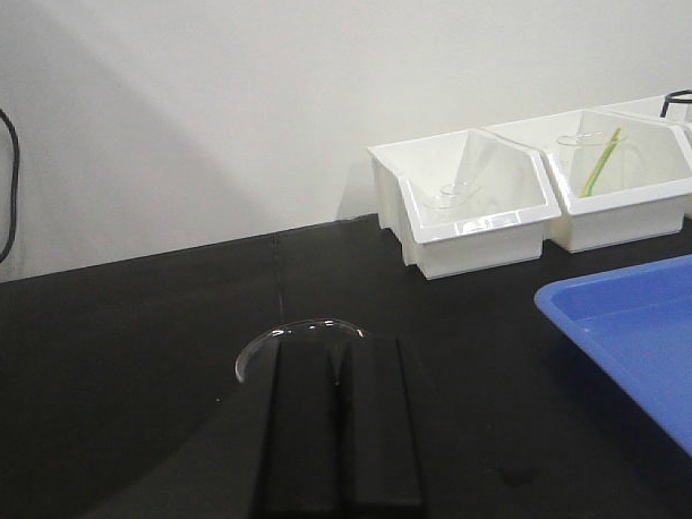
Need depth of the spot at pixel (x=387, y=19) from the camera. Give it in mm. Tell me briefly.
The spot at pixel (x=387, y=19) has a depth from the camera of 750 millimetres.
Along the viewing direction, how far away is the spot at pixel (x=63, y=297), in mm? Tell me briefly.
The depth of the spot at pixel (x=63, y=297) is 711 millimetres.
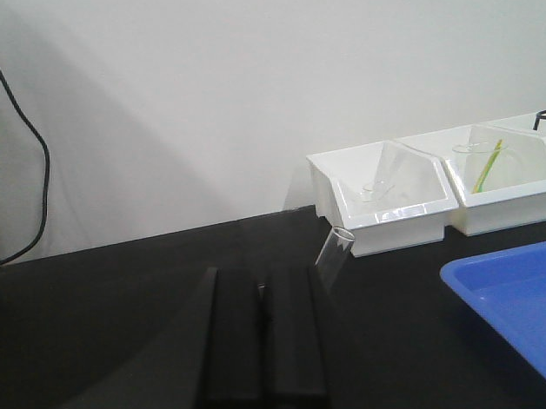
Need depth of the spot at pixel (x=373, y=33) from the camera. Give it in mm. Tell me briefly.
The spot at pixel (x=373, y=33) has a depth from the camera of 775 millimetres.
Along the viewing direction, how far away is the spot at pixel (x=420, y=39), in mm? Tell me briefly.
The depth of the spot at pixel (x=420, y=39) is 787 millimetres.
